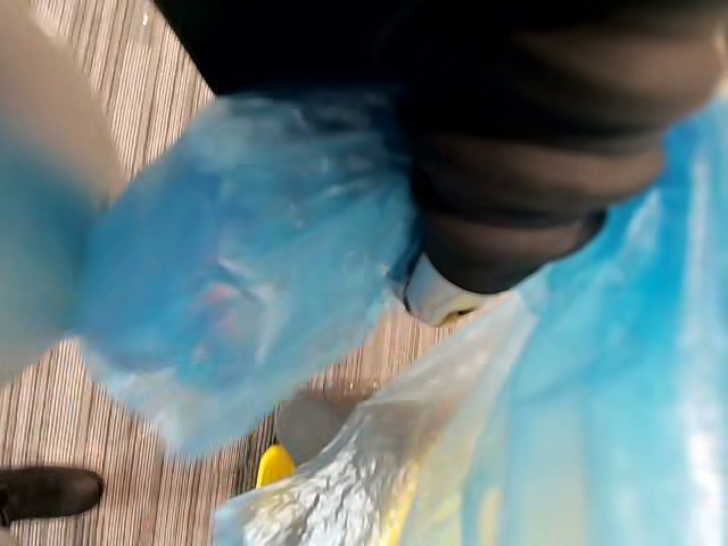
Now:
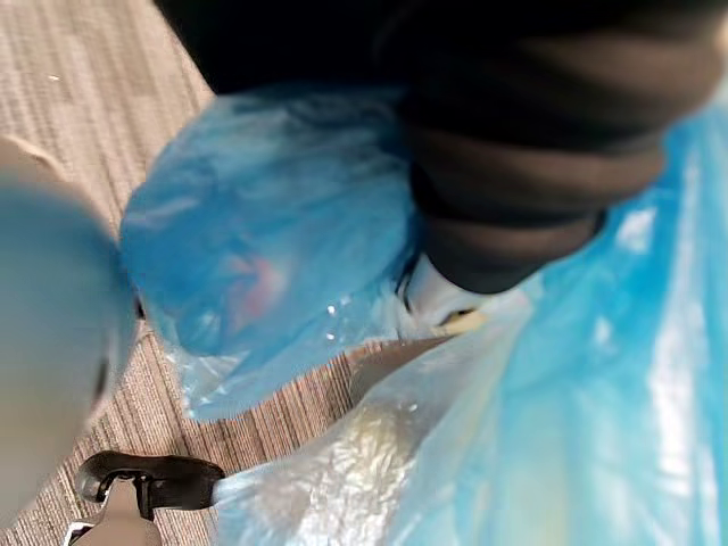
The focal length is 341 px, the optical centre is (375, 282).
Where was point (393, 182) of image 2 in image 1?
moved
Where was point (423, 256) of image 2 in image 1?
on the gripper
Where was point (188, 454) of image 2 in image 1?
hidden
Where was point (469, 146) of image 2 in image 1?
on the gripper
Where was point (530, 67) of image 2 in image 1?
on the gripper
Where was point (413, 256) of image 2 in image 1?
on the gripper
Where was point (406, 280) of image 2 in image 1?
on the gripper
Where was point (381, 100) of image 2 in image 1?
on the gripper
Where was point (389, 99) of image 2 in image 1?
on the gripper
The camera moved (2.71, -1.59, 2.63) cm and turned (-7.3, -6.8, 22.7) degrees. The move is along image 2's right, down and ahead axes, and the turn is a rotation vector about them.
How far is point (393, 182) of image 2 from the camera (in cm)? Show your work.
In image 1: it moved, so can't triangulate
Estimated depth ≈ 7.1 cm
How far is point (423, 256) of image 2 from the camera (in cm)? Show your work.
In image 1: it moves with the camera, so can't triangulate
Estimated depth ≈ 7.6 cm
